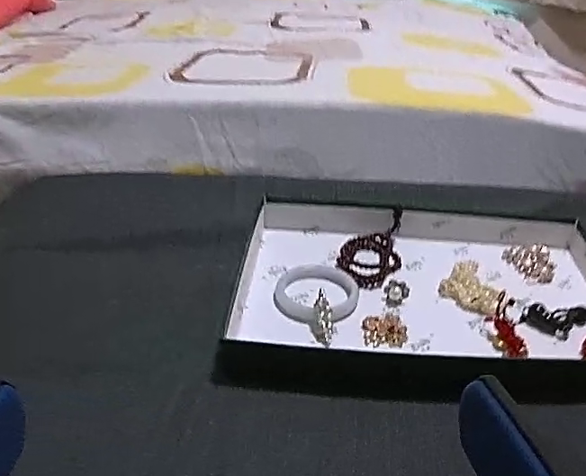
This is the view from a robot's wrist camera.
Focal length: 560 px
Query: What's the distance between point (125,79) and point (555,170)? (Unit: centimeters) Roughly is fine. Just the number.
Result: 64
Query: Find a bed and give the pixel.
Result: (244,85)
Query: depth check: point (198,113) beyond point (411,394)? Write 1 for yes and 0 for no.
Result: 1
